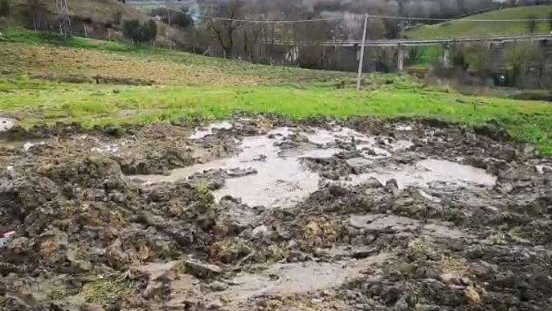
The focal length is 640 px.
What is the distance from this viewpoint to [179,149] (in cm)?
1402

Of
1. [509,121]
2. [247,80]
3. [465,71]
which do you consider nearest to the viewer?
[509,121]

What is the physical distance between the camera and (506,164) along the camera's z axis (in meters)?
14.3

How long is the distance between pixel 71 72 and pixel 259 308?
26094 mm

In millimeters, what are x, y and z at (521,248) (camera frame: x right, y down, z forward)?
(3211, 1217, 8327)

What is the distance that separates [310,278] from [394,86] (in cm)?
2443

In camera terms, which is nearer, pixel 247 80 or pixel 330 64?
pixel 247 80

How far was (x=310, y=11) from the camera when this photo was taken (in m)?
57.7

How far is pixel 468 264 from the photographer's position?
25.4 ft

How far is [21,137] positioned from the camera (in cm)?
1567

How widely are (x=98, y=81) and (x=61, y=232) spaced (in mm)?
21914

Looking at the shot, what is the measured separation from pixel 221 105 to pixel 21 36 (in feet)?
73.6

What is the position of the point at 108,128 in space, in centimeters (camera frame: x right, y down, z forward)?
(-433, -68, 1643)

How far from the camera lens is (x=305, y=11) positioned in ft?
187

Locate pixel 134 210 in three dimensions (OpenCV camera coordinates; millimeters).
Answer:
(-2171, 851, 9778)

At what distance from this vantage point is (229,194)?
11600 millimetres

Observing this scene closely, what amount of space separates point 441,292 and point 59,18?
43.3 metres

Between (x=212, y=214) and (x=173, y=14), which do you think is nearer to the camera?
(x=212, y=214)

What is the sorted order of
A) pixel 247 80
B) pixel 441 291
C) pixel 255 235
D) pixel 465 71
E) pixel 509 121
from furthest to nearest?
1. pixel 465 71
2. pixel 247 80
3. pixel 509 121
4. pixel 255 235
5. pixel 441 291

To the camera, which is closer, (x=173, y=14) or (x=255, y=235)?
(x=255, y=235)

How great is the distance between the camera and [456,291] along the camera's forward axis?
692 centimetres

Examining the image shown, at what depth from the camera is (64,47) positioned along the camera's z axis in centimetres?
3732

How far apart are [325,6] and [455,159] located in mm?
49449
